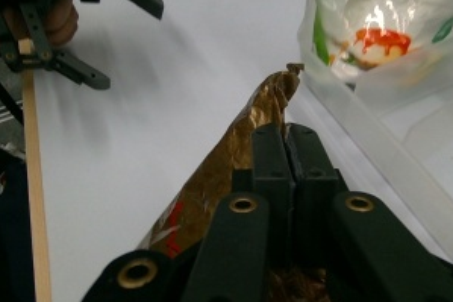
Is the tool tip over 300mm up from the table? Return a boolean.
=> false
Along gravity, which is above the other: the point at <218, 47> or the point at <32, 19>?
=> point at <32, 19>
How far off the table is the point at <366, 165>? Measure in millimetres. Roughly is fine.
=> 0
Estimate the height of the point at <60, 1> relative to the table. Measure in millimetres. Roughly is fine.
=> 77
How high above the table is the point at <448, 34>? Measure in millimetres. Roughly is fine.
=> 61
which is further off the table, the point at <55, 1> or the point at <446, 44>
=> point at <55, 1>
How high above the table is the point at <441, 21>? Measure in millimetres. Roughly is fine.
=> 72
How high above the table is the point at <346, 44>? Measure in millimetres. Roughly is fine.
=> 54
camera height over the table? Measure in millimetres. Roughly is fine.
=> 224
